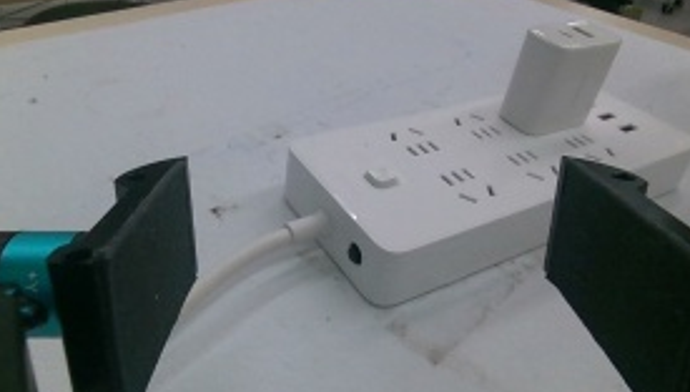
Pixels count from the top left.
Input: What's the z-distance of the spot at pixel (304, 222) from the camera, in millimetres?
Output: About 222 millimetres
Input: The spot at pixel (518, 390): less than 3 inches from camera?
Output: No
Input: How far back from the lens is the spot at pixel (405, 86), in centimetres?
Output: About 39.5 centimetres
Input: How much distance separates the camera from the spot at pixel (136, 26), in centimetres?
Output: About 42.9 centimetres
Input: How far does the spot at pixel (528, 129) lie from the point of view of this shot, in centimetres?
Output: About 28.4 centimetres
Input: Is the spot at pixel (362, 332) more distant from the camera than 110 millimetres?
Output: Yes
